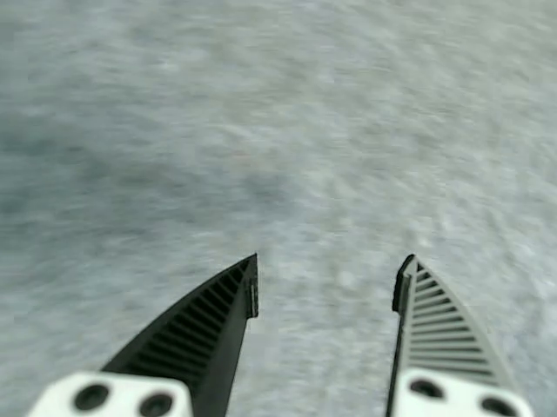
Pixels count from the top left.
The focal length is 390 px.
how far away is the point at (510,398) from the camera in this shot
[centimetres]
7.2 cm from the camera.
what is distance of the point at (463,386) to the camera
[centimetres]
Maybe 7.4 cm.
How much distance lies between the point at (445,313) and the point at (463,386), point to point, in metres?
About 0.025 m.
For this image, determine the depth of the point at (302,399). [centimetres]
I'd estimate 17.3 cm.
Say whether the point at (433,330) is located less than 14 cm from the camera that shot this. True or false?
true
